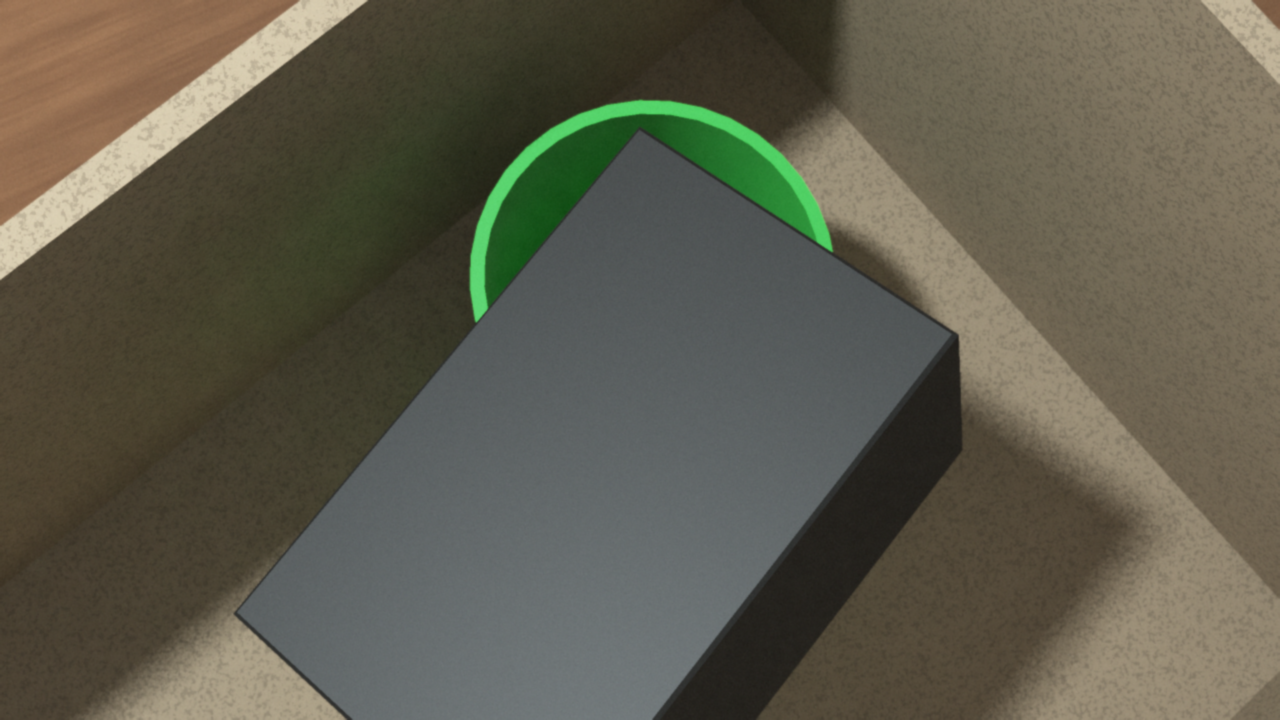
What is the distance between the camera and the spot at [1063, 353] in centimeters?
Answer:
43.0 cm
Depth estimate for the spot at [824, 396], please. I need it in centimeters.
Answer:
24.1 cm
Estimate how far from the lens the spot at [851, 571] is. I need it in centimeters.
Answer:
28.3 cm
How far from the camera would you say the spot at [525, 130] is in centimeters?
Answer:
40.1 cm
Straight-line distance, the box near [626, 474] to the spot at [525, 130] in centimeters?
Answer:
17.8 cm
Depth-wise, how much farther is the spot at [1199, 600] than the box near [626, 474] in centimeters?
Answer:
18.0 cm
